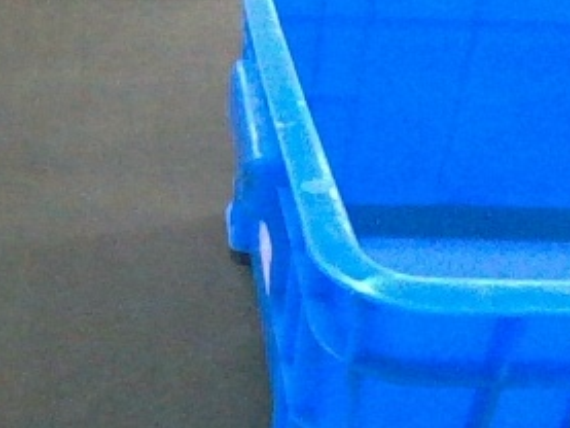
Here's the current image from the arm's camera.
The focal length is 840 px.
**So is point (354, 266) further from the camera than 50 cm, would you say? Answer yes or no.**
No.

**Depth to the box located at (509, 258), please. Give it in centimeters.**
54.8 cm.

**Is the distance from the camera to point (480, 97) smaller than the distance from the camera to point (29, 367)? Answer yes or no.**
No.

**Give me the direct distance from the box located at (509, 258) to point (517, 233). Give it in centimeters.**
2.8 cm.

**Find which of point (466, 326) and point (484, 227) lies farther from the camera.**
Point (484, 227).

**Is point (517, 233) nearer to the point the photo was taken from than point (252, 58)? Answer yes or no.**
No.

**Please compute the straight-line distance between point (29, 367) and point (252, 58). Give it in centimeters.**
19.5 cm.

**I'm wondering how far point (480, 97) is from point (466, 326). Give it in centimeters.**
34.5 cm.

